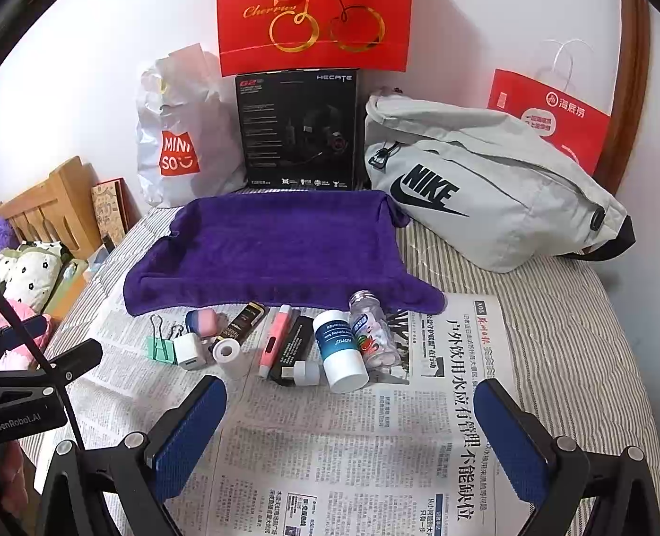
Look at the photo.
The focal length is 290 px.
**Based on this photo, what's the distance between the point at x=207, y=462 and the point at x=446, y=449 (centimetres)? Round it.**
21 cm

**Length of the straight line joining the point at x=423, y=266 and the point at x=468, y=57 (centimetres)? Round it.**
41 cm

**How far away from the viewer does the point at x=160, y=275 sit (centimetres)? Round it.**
35 cm

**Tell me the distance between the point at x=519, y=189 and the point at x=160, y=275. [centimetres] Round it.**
47 cm

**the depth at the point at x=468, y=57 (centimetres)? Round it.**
39 cm

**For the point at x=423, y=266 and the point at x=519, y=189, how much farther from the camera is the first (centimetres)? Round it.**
9 cm

